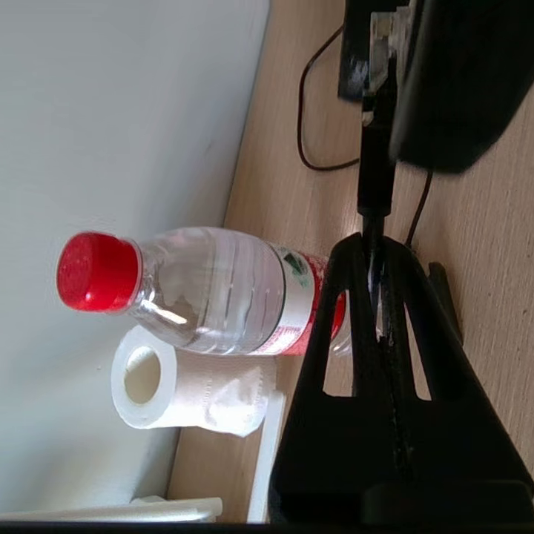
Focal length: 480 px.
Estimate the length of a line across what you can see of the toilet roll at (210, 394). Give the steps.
True span ≈ 12.3 cm
Endpoints: (111, 370), (266, 408)
Span in the image = √((266 - 111)² + (408 - 370)²) = 160 px
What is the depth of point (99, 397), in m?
0.404
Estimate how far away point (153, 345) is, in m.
0.352
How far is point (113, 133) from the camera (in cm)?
39.2
